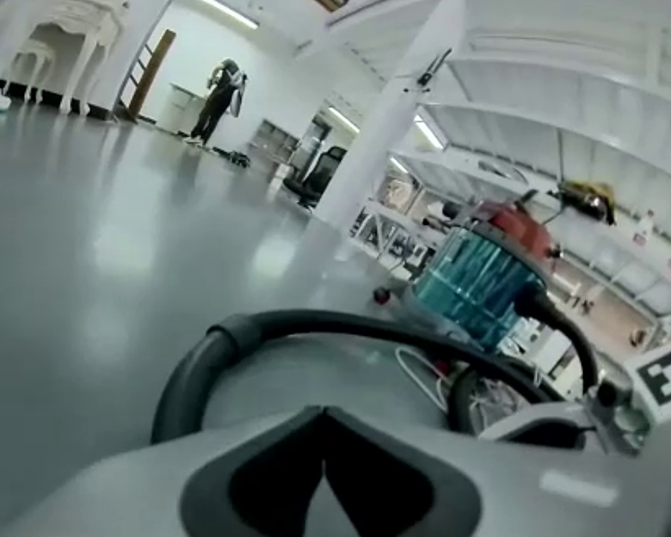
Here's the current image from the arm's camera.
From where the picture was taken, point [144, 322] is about 0.23 m away.
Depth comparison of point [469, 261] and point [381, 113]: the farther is point [381, 113].
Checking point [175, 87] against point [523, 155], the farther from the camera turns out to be point [175, 87].
